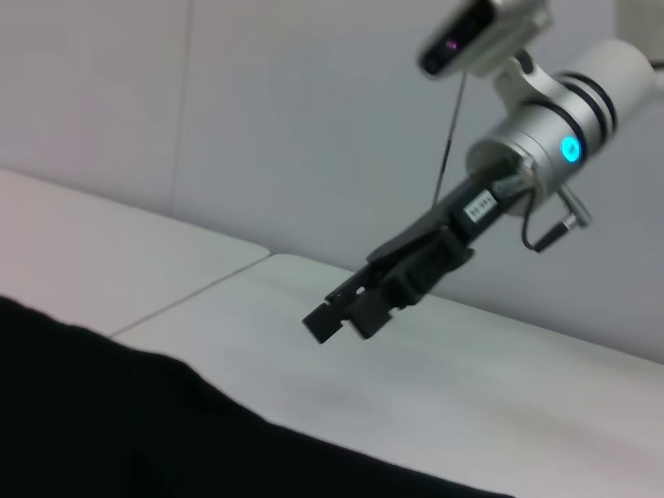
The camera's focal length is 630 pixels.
I'd like the distance from the camera to the point at (x=292, y=412). Give it in inches. Format: JSON
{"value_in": 19.3}
Would you say the point at (x=412, y=425) sits under 12 inches away from the camera? Format: JSON
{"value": false}
Which is closest to the camera between the point at (x=91, y=43) and the point at (x=629, y=429)? Format: JSON
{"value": "point at (x=629, y=429)"}
Determine whether the point at (x=404, y=399) is positioned farther from the camera than the pale wall at pixel (x=260, y=104). Format: JSON
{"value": false}
Checking: how far is the pale wall at pixel (x=260, y=104) from the point at (x=217, y=36) in inches? Format: JSON
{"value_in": 4.1}
